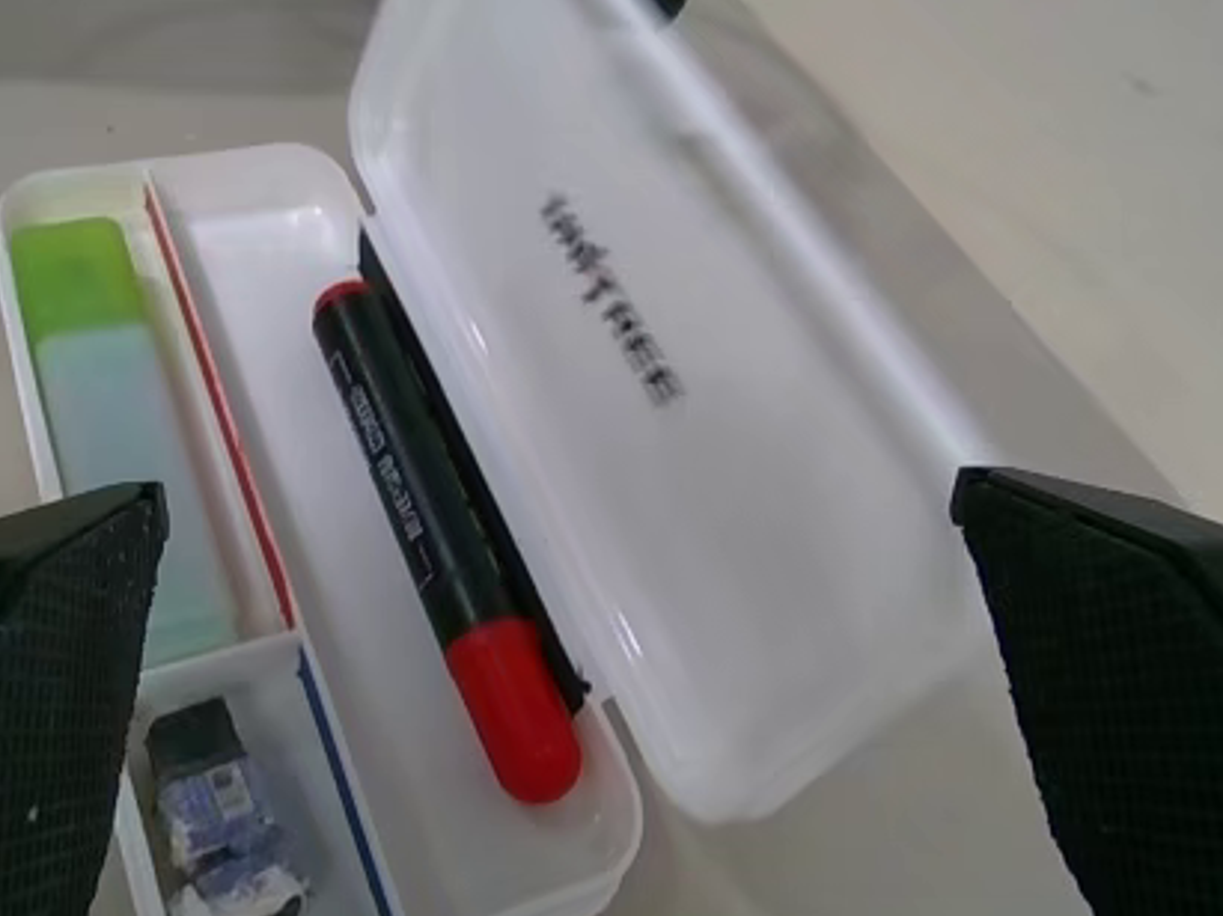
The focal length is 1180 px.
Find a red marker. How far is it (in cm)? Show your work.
Location: (427, 533)
Edges: (406, 559), (478, 530)
Size in the image = sqrt((478 - 406)^2 + (559 - 530)^2) = 78 px
Physical size: about 1.6 cm
Depth = focal length * physical size / size in the image = 1180 * 1.6 / 78 = 24.2 cm
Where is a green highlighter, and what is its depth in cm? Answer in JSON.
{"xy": [99, 370], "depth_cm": 26.7}
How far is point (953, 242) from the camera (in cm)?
35.4
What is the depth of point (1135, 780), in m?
0.075
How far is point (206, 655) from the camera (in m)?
0.229
